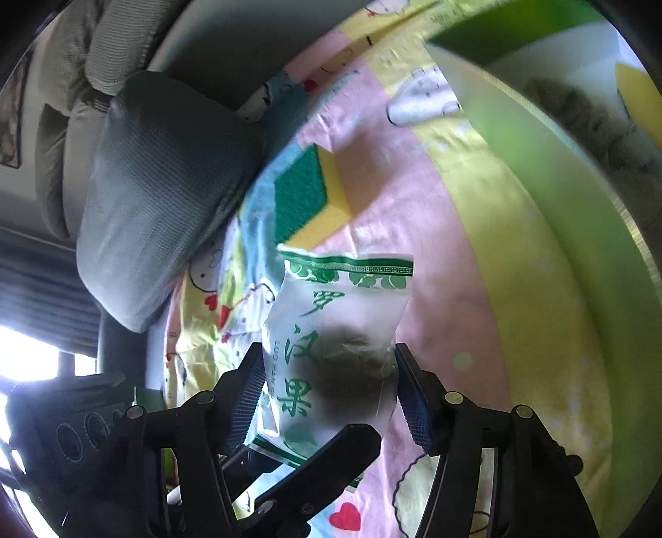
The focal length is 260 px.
(1) What distance separates pixel x=196, y=123 from the green-and-yellow sponge seen at x=308, y=198?
Solution: 26.3cm
(2) Can you tell how far the green-and-yellow sponge seen at x=308, y=198 is from the camera?
Solution: 18.3cm
(3) am i right that pixel x=136, y=237 is further from camera than pixel x=151, y=186
Write 1 for yes and 0 for no.
Solution: 1
(4) Work out whether pixel x=291, y=153 or pixel x=179, y=216 is the more distant one.
Solution: Pixel x=179, y=216
(5) Depth of pixel x=217, y=347 from the viewer?
Solution: 29.2cm
(6) So how far away from us is pixel x=196, y=123 in this picture?
Solution: 28.0cm
(7) depth from camera for pixel x=272, y=102
Solution: 36.0cm
